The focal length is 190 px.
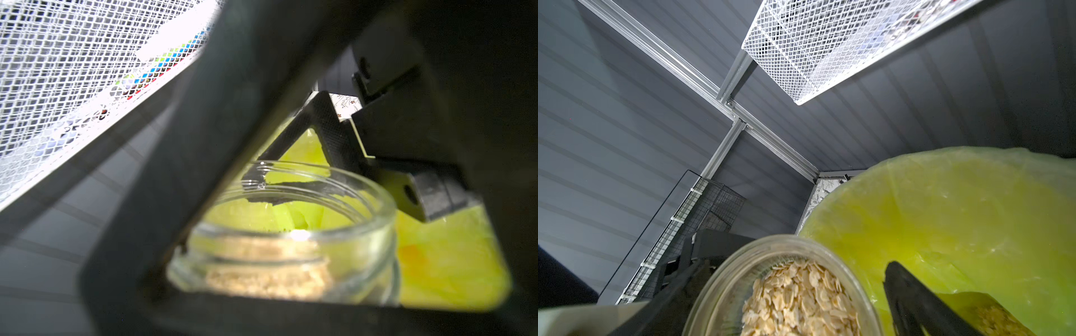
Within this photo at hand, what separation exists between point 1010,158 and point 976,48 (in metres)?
0.20

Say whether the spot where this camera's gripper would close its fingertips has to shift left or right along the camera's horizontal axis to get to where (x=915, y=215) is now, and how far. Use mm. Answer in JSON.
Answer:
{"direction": "right", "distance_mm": 107}

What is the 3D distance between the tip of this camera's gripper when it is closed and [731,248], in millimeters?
55

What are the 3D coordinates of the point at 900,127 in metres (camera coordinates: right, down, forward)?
(0.218, -0.076, 0.403)

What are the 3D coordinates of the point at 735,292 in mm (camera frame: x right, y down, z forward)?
(-31, 58, 92)

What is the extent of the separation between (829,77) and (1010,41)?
215mm

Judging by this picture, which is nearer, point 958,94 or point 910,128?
point 958,94

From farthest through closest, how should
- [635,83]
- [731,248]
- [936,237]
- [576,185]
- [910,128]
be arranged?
[635,83], [576,185], [910,128], [936,237], [731,248]

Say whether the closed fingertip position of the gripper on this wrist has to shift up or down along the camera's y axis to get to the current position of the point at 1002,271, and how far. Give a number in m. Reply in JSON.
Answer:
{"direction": "down", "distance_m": 0.022}

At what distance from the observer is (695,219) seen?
56.2cm

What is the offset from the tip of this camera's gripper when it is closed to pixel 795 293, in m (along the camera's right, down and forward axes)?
(-0.002, 0.011, 0.002)

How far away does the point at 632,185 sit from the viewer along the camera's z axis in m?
0.50

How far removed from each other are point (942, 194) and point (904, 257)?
7.8 centimetres

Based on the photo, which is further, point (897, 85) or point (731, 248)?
point (897, 85)

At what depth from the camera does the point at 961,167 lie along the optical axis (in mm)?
144

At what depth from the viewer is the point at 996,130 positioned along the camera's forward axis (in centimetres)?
31.4

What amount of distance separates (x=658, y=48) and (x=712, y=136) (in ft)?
0.87

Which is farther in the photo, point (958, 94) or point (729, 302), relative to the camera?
point (958, 94)

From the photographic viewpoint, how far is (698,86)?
0.59m

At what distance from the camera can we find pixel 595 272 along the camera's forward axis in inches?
17.85

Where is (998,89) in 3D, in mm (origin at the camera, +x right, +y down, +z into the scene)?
(283, -99, 266)

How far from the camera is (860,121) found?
44.4cm

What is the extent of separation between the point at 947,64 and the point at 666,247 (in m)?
0.72

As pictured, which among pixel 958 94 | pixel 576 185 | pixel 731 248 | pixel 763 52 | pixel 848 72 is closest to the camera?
pixel 731 248

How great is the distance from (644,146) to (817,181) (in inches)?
23.13

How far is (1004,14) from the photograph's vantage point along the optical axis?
20.6 cm

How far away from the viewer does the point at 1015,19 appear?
0.20 metres
